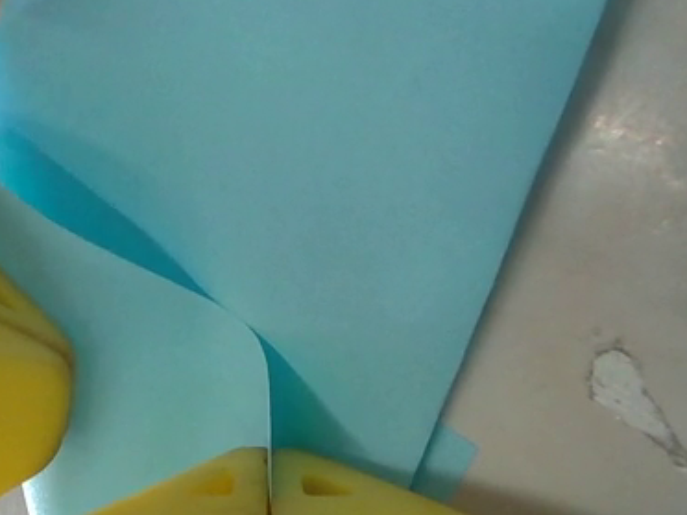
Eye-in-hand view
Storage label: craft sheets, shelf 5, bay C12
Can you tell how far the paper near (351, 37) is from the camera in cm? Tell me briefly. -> Close to 8.6 cm.
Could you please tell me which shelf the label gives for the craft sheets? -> Shelf 5
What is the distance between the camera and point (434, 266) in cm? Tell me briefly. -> It's 8.4 cm away.
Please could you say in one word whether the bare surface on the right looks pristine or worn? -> Worn
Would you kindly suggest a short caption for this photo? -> Gripper handling blue paper
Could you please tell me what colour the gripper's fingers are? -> The gripper's fingers are yellow.
